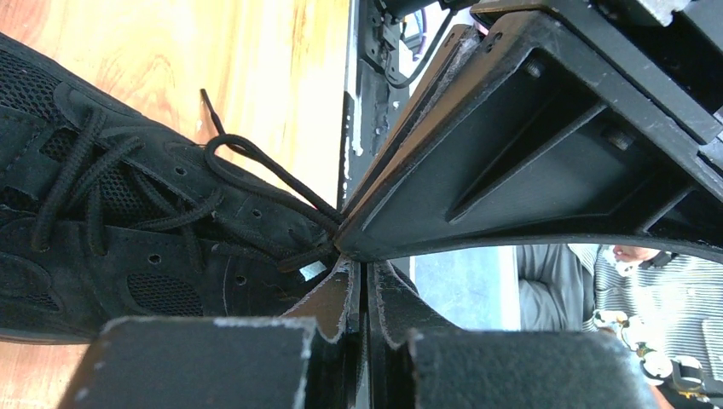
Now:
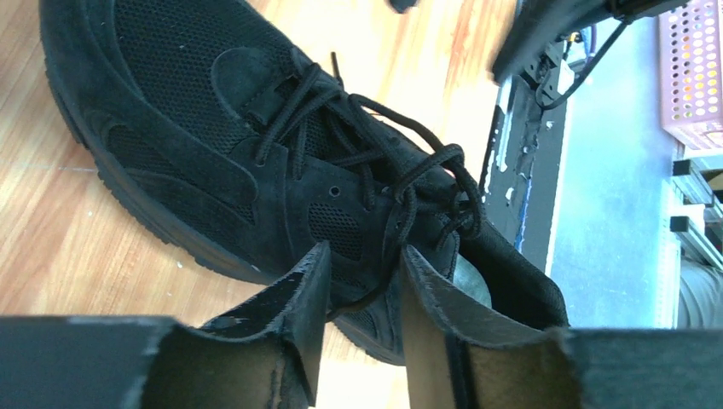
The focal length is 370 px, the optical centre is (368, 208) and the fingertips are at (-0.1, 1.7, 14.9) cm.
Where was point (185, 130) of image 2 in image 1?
out of view
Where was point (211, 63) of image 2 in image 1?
out of view
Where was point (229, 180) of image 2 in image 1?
[2, 272]
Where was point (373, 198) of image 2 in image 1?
[201, 260]
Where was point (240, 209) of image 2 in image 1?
[33, 297]
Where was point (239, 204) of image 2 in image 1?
[28, 293]
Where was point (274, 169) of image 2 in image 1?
[65, 251]
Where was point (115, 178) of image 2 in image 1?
out of view
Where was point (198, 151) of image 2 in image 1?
out of view
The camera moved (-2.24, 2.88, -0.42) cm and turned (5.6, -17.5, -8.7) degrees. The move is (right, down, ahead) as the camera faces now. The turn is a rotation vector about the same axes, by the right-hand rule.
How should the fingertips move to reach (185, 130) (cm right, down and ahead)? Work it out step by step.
Match in image 1: out of view, so can't triangulate
Estimated depth ≈ 13.6 cm
Right of the camera = (x - centre x) · depth / focal length = (185 - 368) · 13.6 / 370 = -6.7 cm
Down from the camera = (y - centre y) · depth / focal length = (130 - 208) · 13.6 / 370 = -2.9 cm
From the fingertips = (right, down, depth) - fingertips = (-6.7, -2.9, 13.6) - (-0.1, 1.7, 14.9) = (-6.6, -4.6, -1.3) cm
Would the fingertips close on that exact spot? no
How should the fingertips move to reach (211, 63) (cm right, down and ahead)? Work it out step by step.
Match in image 1: out of view, so can't triangulate
Estimated depth ≈ 13.3 cm
Right of the camera = (x - centre x) · depth / focal length = (211 - 368) · 13.3 / 370 = -5.6 cm
Down from the camera = (y - centre y) · depth / focal length = (63 - 208) · 13.3 / 370 = -5.2 cm
From the fingertips = (right, down, depth) - fingertips = (-5.6, -5.2, 13.3) - (-0.1, 1.7, 14.9) = (-5.5, -6.9, -1.6) cm
Would the fingertips close on that exact spot? no
